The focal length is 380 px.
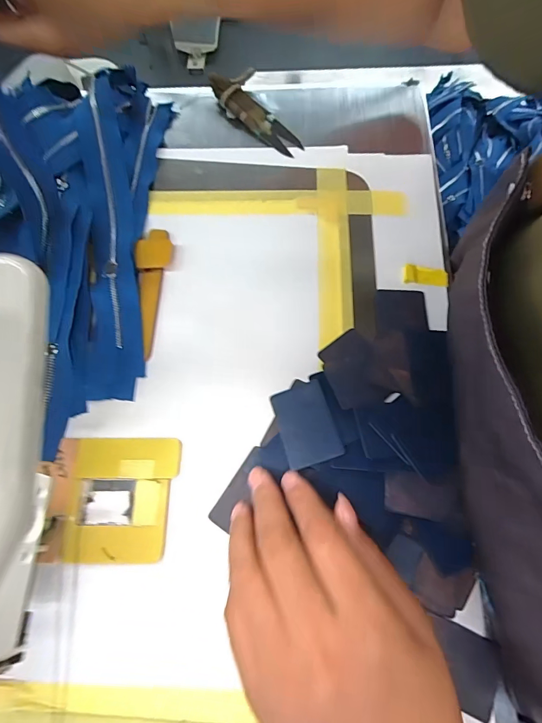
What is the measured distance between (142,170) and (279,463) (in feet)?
0.892

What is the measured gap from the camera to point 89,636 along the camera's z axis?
0.701 feet

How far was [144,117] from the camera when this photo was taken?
14.07 inches

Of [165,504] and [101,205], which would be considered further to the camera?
[101,205]

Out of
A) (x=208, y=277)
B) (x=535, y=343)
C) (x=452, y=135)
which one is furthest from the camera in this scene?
(x=452, y=135)

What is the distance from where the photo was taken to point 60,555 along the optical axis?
22.2 cm

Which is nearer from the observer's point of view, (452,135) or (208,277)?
(208,277)

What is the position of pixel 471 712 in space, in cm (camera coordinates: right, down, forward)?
(10.1, 17.7, 19.3)

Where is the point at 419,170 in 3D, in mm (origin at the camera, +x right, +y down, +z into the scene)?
(123, -158, 318)

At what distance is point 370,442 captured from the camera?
0.751ft

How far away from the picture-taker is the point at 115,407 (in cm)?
26.0

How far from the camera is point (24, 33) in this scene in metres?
0.238

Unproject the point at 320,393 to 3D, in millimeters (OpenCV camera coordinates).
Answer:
(32, 21, 250)

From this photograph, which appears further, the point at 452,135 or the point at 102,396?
the point at 452,135

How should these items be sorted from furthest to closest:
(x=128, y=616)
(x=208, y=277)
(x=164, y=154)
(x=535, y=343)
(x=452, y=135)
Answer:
1. (x=452, y=135)
2. (x=164, y=154)
3. (x=208, y=277)
4. (x=128, y=616)
5. (x=535, y=343)

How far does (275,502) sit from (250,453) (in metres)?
0.058

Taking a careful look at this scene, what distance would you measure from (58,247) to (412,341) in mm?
259

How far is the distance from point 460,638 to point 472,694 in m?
0.024

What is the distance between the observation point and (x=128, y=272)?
0.923 feet

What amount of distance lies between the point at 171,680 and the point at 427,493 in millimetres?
172

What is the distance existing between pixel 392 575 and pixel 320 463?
7.3cm

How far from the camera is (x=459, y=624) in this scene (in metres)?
0.209

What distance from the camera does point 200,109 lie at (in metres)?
0.365
